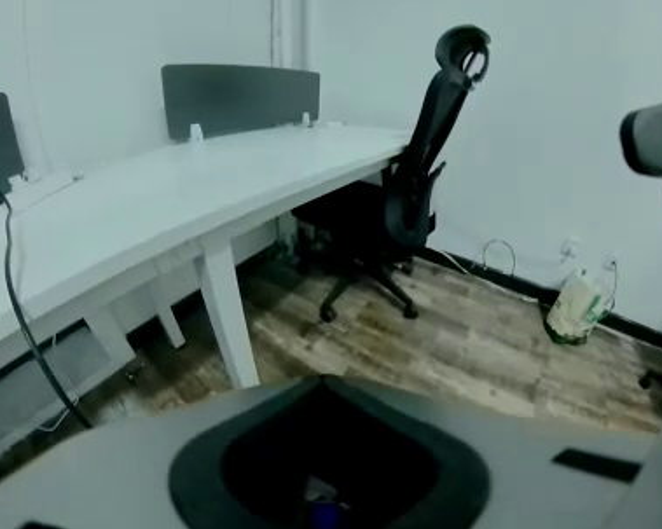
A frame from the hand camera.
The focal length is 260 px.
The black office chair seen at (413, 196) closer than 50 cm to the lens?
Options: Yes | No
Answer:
No
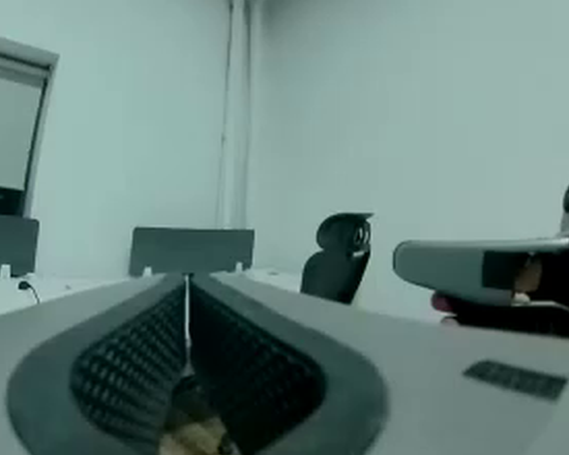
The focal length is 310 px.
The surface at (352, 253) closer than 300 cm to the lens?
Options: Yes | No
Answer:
Yes
